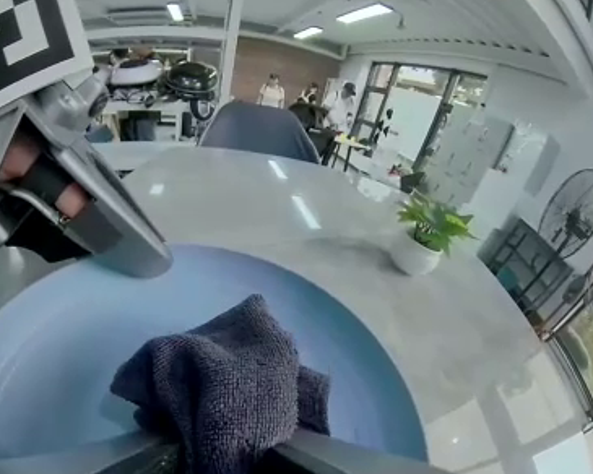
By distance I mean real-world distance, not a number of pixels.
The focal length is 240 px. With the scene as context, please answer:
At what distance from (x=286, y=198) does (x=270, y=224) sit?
3.75 inches

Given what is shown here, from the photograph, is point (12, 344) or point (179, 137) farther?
point (179, 137)

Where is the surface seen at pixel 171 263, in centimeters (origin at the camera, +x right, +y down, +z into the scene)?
(-8.7, 1.6, 15.5)

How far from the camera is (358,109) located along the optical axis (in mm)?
6096

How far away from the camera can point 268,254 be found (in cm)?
25.1

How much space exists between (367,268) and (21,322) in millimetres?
320

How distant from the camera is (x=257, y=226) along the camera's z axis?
11.48 inches

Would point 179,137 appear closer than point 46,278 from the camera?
No

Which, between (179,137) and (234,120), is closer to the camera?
(234,120)

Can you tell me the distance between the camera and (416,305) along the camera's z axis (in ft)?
0.85

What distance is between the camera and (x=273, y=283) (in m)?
0.18

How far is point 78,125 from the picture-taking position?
104 millimetres

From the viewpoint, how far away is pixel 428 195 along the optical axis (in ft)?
11.38

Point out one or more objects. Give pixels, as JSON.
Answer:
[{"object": "cloth", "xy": [221, 374]}]

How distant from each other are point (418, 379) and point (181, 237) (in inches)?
10.01

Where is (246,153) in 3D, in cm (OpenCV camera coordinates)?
(-10.9, -19.7, 56.4)

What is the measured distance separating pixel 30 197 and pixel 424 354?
1.020ft

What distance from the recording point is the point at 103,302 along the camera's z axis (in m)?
0.12
